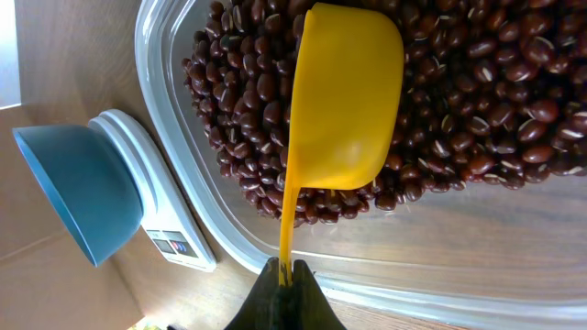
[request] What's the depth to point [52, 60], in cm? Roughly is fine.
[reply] Around 50 cm
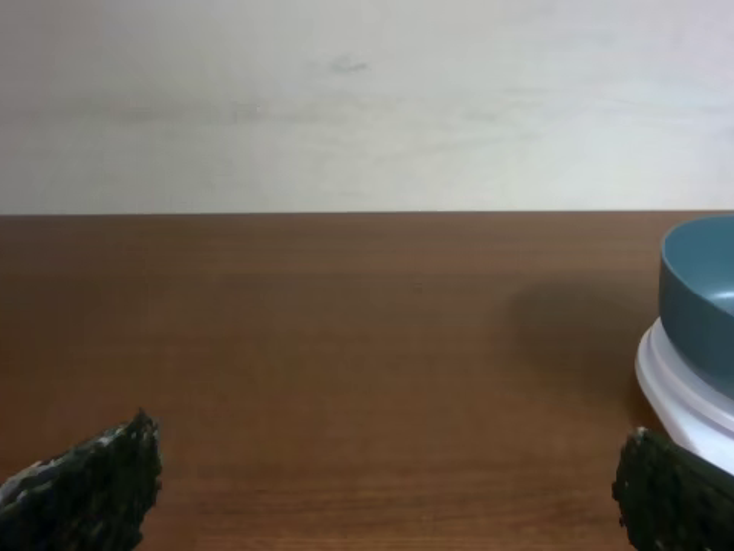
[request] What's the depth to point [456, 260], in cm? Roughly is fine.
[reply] Around 51 cm
